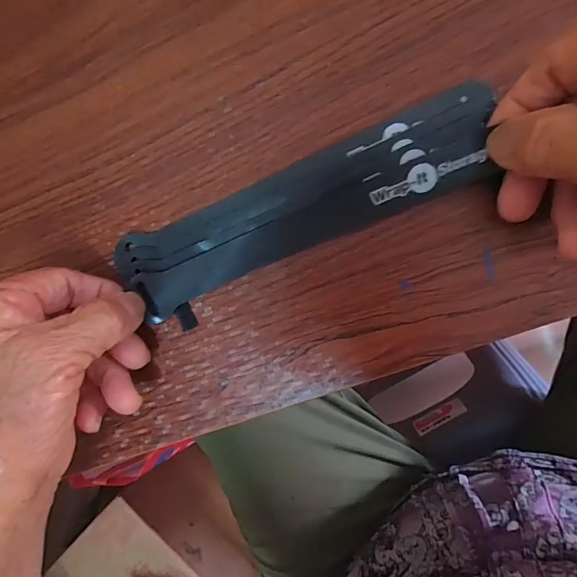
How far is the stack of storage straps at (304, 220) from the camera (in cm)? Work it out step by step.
Edges: (118, 273), (497, 102)
Actual span ≈ 20.5 cm
Span in pixels = √((497 − 118)² + (273 − 102)²) = 416 px
Focal length ≈ 410 px
Distance from the camera = focal length × actual span ÷ span in pixels = 410 × 20.5 ÷ 416 = 20.2 cm
